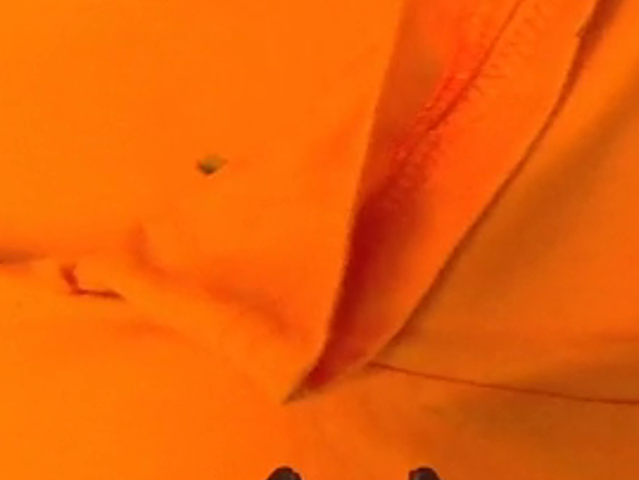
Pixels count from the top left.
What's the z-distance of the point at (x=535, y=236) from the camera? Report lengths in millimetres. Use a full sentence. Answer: The camera sees the point at (x=535, y=236) at a depth of 177 millimetres.
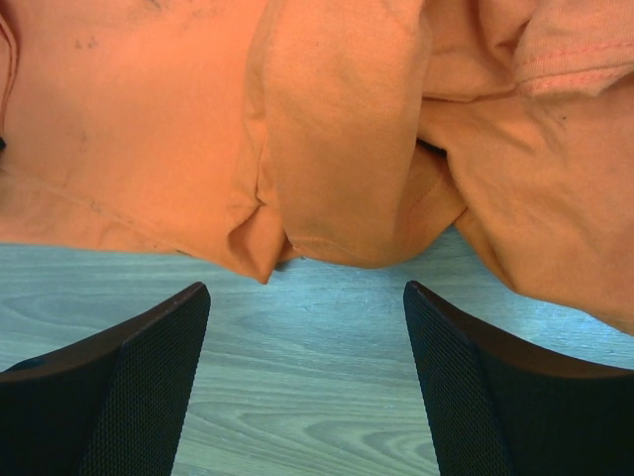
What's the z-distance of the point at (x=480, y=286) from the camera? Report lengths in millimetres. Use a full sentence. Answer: The camera sees the point at (x=480, y=286) at a depth of 184 millimetres.
